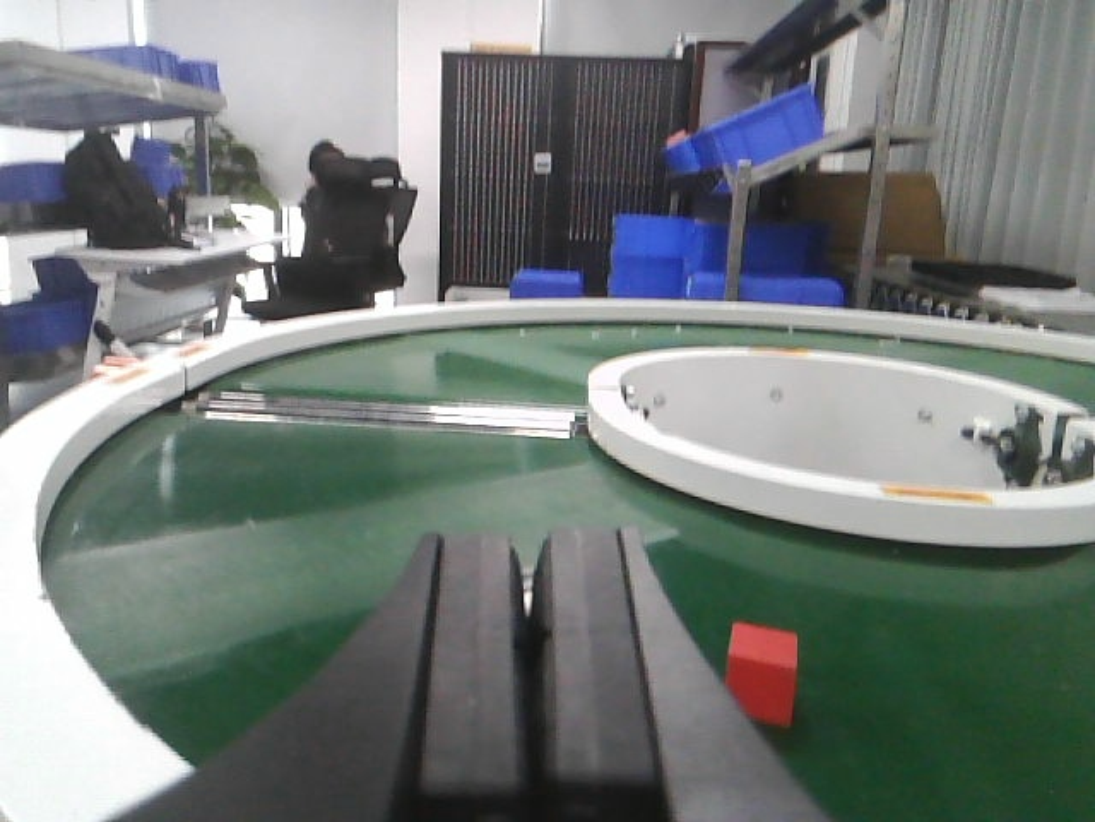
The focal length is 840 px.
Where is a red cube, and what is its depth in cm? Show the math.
Location: (763, 672)
Endpoints: (726, 670), (796, 678)
Apparent size = √((796 − 726)² + (678 − 670)²) = 70 px
Physical size ≈ 3.4 cm
Depth = focal length × physical size / apparent size = 840 × 3.4 / 70 = 40.8 cm
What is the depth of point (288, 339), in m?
1.284
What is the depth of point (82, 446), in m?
0.764
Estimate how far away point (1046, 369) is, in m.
1.402
